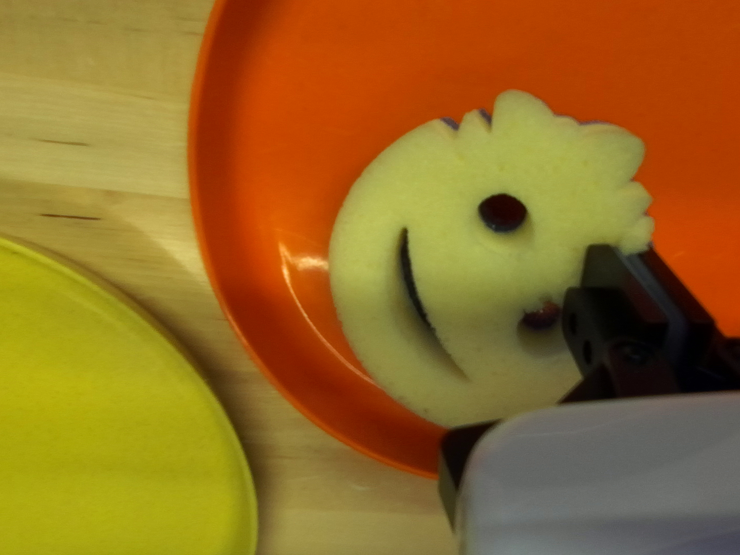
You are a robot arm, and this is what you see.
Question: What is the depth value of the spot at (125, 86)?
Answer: 189 millimetres

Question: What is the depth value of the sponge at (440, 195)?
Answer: 160 millimetres

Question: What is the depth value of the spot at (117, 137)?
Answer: 195 millimetres

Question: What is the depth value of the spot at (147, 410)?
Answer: 227 millimetres

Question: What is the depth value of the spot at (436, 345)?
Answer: 181 millimetres

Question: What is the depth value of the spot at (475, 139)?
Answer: 152 millimetres

